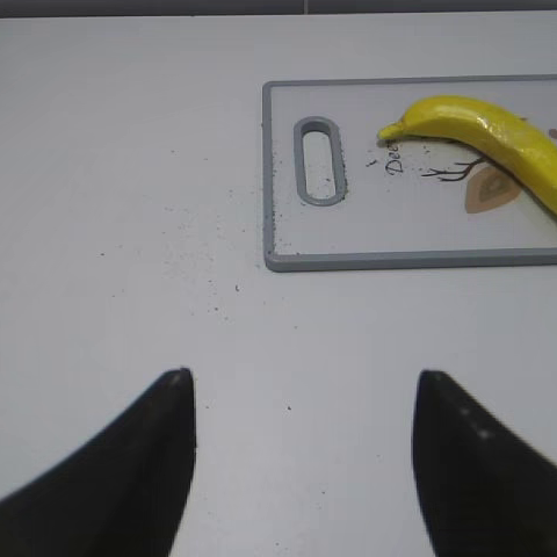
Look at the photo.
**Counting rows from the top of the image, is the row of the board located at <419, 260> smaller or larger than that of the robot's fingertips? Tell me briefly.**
The row number is smaller for the board located at <419, 260>.

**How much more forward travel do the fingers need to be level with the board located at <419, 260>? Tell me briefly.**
288 millimeters or so.

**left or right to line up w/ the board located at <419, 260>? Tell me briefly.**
Easy: right.

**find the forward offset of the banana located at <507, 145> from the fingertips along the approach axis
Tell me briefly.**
354 millimeters or so.

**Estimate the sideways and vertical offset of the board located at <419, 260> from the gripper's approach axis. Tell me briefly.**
The gripper should go 87 millimeters right and 71 millimeters down.

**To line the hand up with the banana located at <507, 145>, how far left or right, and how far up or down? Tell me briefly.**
About 164 millimeters right and 1 millimeter up.

